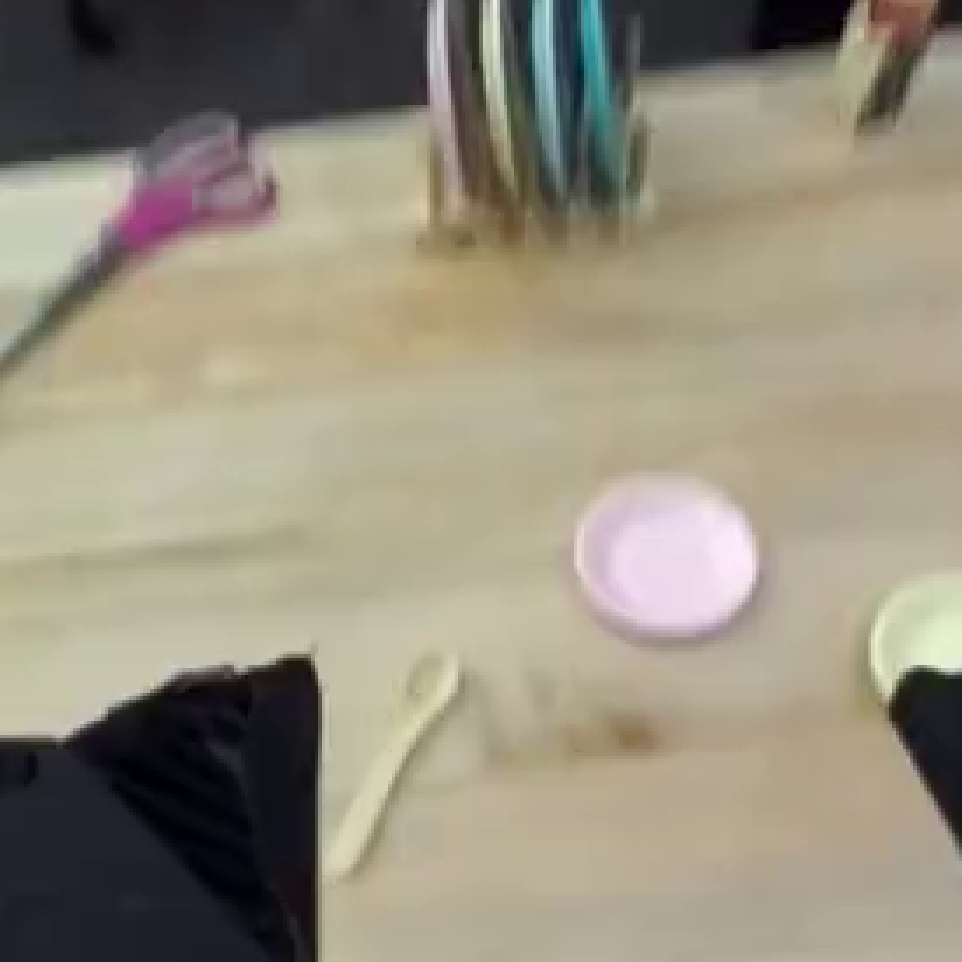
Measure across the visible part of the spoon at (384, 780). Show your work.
Real span ≈ 10.9 cm
Opposite edges: (336, 878), (447, 656)
Span in the image = sqrt((447 - 336)^2 + (878 - 656)^2) = 248 px
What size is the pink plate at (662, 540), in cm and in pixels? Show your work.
Real span ≈ 7.9 cm
Opposite edges: (575, 557), (757, 557)
Span in the image = 757 - 575 = 182 px
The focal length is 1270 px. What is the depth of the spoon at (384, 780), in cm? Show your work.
Depth = focal length * real span / span in the image = 1270 * 10.9 / 248 = 55.8 cm
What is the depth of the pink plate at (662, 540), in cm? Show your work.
Depth = focal length * real span / span in the image = 1270 * 7.9 / 182 = 55.1 cm
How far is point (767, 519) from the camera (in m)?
0.579
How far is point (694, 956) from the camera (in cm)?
49.2
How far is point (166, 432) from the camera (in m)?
0.638
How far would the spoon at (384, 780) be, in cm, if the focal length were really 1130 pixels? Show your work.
Depth = focal length * real span / span in the image = 1130 * 10.9 / 248 = 49.7 cm
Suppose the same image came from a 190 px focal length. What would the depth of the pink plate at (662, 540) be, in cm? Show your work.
Depth = focal length * real span / span in the image = 190 * 7.9 / 182 = 8.2 cm
